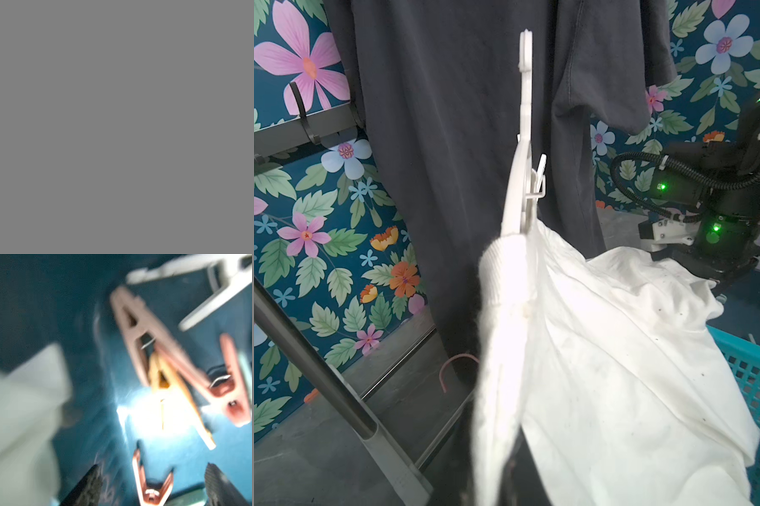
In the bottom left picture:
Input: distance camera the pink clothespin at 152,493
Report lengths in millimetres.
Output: 153 mm
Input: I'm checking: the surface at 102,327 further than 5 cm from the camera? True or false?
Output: True
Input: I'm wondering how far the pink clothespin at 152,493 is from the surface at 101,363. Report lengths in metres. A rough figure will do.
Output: 0.12 m
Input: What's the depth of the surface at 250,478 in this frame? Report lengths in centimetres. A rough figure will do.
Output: 12 cm
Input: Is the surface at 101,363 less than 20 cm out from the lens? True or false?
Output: True
